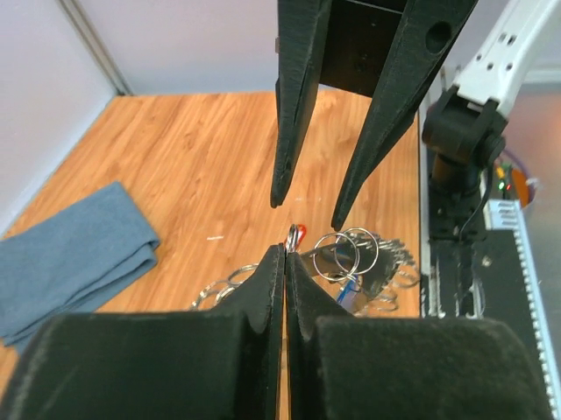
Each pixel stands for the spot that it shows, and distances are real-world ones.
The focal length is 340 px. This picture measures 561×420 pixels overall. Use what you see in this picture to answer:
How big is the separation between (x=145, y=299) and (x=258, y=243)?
0.18m

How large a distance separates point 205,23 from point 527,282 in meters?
0.72

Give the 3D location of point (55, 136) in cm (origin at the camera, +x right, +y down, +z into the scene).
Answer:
(-49.2, -16.5, 72.4)

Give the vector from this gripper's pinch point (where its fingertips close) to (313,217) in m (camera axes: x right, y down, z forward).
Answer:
(0.042, -0.012, 0.365)

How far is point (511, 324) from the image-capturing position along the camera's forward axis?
1.228ft

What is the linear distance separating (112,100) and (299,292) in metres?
0.91

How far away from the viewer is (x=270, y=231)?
1.683ft

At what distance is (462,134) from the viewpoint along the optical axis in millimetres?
385

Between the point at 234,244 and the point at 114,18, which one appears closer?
the point at 234,244

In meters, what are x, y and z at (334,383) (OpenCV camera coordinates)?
(0.004, 0.016, 0.031)

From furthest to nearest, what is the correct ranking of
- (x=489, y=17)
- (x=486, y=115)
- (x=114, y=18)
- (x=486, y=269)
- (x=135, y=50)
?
(x=135, y=50) > (x=114, y=18) > (x=489, y=17) > (x=486, y=269) > (x=486, y=115)

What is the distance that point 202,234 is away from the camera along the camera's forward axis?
1.747ft

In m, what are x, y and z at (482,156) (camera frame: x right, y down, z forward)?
(0.228, -0.066, 0.393)

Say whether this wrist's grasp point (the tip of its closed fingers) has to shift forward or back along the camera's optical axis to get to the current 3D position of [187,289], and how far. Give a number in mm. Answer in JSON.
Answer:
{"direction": "forward", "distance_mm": 329}

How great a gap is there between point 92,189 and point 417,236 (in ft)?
1.91

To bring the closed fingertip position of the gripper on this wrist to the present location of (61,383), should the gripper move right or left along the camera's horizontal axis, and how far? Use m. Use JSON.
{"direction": "left", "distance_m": 0.019}

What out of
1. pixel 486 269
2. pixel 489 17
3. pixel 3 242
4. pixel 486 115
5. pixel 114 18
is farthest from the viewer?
pixel 114 18

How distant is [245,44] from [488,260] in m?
0.62

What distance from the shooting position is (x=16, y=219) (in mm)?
634

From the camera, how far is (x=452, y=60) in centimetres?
66.5

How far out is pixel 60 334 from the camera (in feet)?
0.11

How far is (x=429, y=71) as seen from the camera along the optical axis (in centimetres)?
12.1

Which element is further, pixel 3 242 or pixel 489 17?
pixel 489 17

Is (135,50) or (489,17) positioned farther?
(135,50)

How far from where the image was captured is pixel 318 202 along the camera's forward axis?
0.53m

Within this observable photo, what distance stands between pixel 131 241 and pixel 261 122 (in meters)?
0.33

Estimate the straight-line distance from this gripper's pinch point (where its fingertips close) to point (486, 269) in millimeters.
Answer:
367
